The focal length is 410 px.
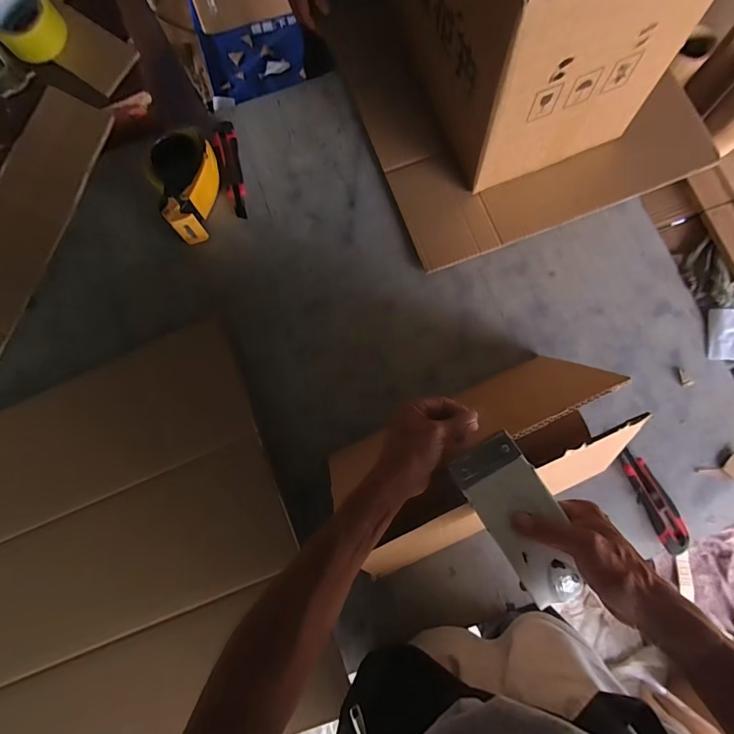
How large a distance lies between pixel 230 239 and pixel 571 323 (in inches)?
22.40

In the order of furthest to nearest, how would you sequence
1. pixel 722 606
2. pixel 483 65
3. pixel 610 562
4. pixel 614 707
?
pixel 722 606 → pixel 483 65 → pixel 614 707 → pixel 610 562

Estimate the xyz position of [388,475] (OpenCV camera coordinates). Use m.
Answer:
(0.020, 0.104, 0.382)

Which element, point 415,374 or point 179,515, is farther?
point 179,515

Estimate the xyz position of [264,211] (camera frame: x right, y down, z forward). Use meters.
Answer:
(-0.173, -0.259, 0.696)

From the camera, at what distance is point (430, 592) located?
0.587 meters

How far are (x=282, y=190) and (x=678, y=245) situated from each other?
2.144ft

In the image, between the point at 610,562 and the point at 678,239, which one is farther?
the point at 678,239

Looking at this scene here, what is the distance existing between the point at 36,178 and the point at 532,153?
0.758 m

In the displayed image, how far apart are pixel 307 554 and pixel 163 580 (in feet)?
1.760

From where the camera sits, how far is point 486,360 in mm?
641

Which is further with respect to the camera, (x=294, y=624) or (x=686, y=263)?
(x=686, y=263)

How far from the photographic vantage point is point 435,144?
69.6 centimetres

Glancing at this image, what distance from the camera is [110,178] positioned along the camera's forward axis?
0.676 m

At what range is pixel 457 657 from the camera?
46.1cm

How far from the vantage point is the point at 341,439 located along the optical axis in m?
0.632

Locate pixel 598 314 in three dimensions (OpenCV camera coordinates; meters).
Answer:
(0.361, -0.081, 0.639)

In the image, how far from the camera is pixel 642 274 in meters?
0.646

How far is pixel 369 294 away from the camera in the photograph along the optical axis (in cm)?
66.2

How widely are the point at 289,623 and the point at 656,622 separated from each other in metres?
0.287

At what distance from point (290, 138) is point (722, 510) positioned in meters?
0.893

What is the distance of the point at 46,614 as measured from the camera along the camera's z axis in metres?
0.620

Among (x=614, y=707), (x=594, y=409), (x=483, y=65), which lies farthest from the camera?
(x=594, y=409)
